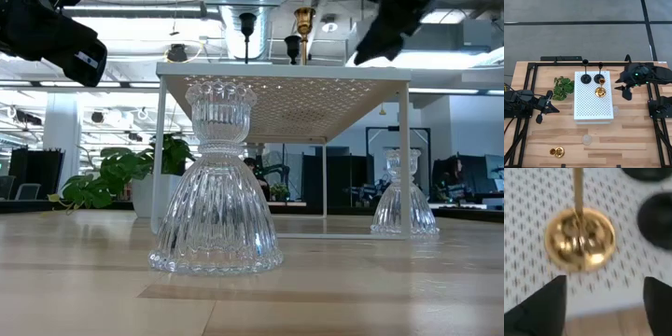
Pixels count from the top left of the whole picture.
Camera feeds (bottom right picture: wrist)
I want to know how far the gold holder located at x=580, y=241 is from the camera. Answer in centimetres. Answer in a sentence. Relative to the camera, the gold holder located at x=580, y=241 sits at a depth of 19.9 centimetres.
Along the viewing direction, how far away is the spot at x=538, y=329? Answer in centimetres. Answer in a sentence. The z-distance from the camera to the spot at x=538, y=329 is 6.2 centimetres.
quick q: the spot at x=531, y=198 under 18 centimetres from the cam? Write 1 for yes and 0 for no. 0
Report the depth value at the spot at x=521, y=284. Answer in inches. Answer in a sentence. The distance from the camera to the spot at x=521, y=284 is 7.8 inches.
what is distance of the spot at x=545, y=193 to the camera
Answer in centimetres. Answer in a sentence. Measured from the camera, the spot at x=545, y=193 is 24.0 centimetres away.
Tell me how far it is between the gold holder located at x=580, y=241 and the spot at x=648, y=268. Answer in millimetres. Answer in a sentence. The spot at x=648, y=268 lies at a distance from the gold holder located at x=580, y=241 of about 65 millimetres.
